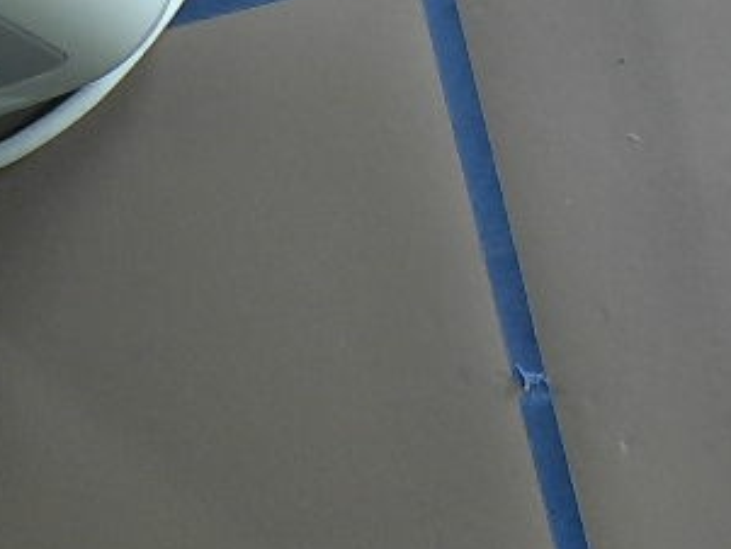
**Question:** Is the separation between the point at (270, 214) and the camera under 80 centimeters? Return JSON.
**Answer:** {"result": true}

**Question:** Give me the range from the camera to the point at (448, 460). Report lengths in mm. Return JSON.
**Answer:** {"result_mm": 342}

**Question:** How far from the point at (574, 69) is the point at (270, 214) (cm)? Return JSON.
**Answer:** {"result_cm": 10.2}

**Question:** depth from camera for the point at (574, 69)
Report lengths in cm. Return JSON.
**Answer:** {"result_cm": 34.1}

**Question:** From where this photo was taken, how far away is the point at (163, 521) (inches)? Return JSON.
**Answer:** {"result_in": 13.8}

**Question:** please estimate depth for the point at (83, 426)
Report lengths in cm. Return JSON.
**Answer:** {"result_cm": 35.5}

